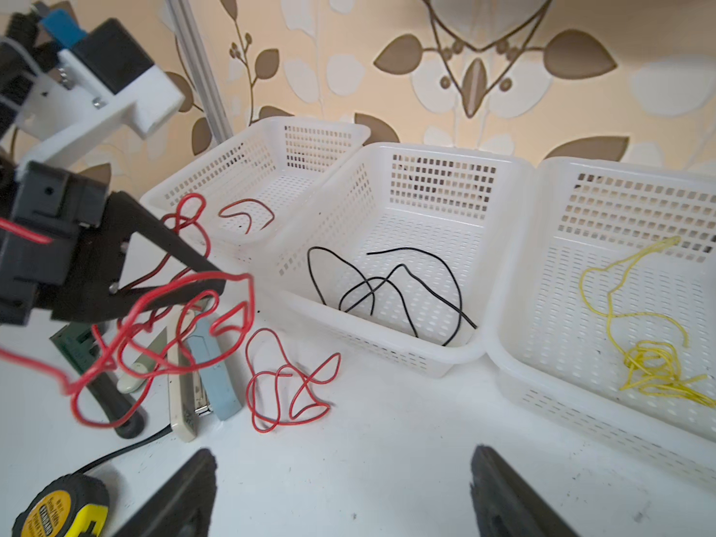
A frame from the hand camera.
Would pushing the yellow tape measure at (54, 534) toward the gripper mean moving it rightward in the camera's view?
yes
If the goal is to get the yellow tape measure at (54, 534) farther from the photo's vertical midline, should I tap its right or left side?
right
